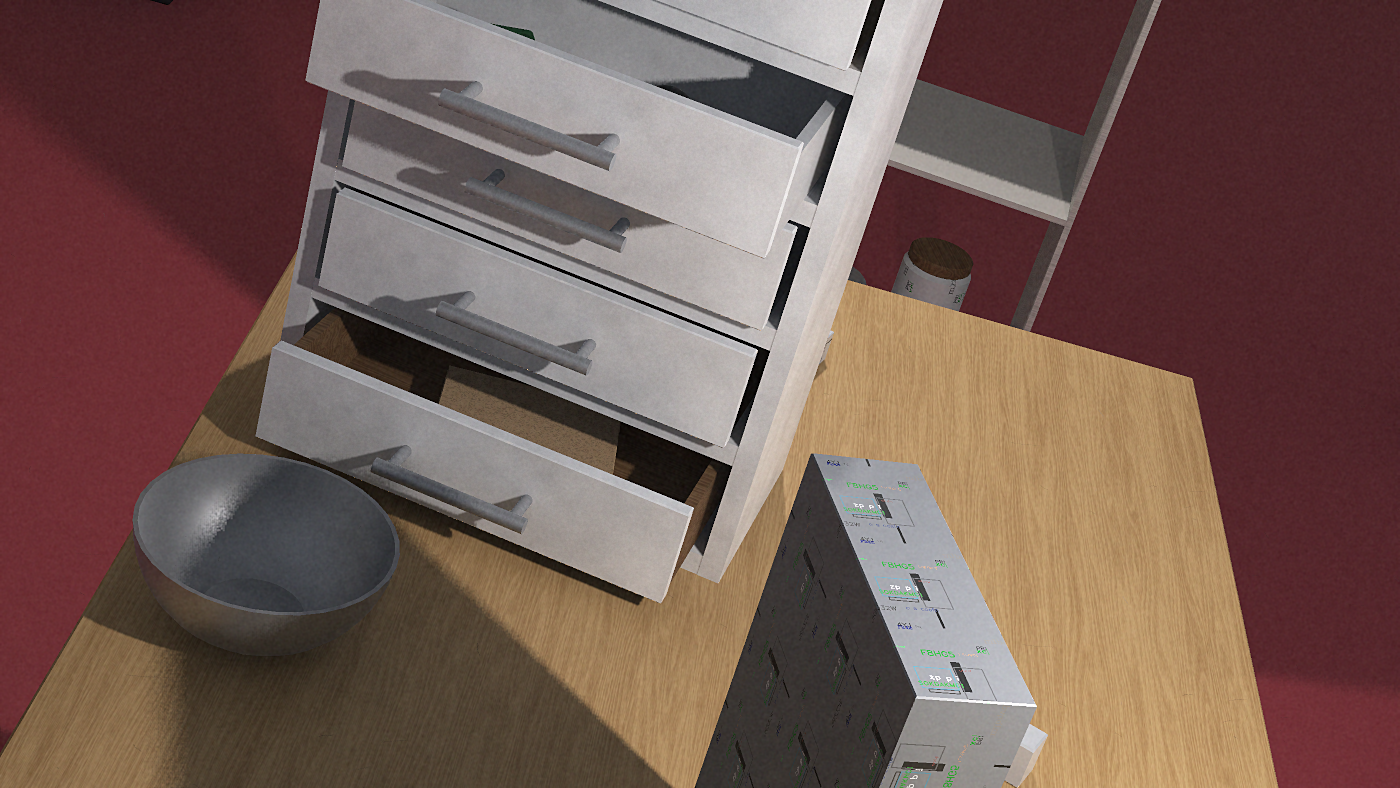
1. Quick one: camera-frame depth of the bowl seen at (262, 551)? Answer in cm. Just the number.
140
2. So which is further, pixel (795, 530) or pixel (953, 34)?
pixel (953, 34)
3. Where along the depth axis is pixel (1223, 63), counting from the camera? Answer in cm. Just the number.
483
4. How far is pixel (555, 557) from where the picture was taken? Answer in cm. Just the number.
146
